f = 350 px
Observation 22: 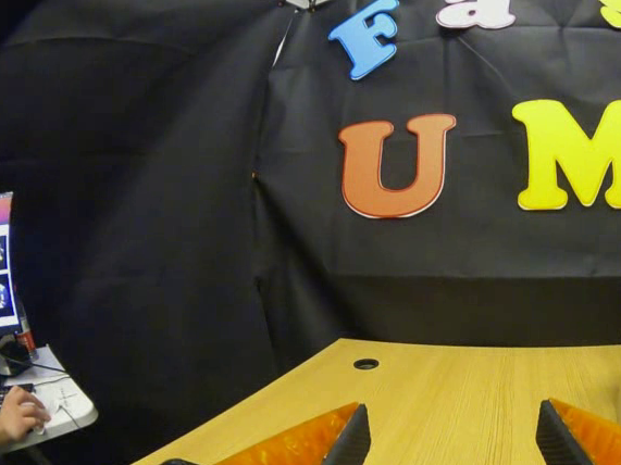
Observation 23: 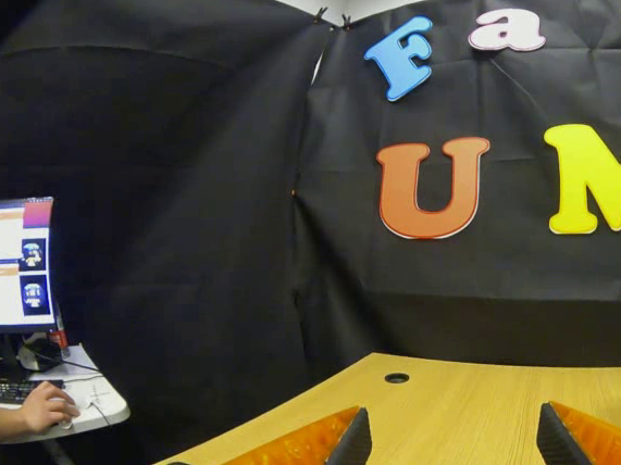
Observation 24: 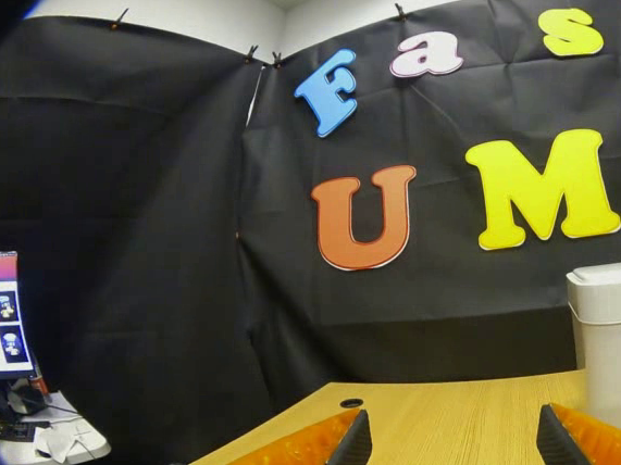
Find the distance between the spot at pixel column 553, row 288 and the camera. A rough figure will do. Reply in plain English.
It's roughly 556 mm from the lens.
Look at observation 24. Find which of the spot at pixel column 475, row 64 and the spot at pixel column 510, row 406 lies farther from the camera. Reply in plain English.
The spot at pixel column 475, row 64 is more distant.
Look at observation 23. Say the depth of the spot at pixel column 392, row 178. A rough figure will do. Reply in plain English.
Somewhere near 823 mm.
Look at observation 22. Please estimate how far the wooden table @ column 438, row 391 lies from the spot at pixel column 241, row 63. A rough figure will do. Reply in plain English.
Just about 999 mm.
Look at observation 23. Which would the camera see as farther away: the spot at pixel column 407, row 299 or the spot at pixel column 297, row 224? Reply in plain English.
That's the spot at pixel column 297, row 224.
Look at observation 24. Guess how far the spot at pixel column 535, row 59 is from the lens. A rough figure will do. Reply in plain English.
The spot at pixel column 535, row 59 sits about 686 mm away.
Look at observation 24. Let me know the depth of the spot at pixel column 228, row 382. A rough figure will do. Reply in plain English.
Close to 840 mm.
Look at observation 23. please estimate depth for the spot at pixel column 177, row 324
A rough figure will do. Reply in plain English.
It's 741 mm away.
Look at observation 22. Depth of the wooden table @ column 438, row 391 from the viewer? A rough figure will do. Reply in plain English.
About 421 mm from the camera.
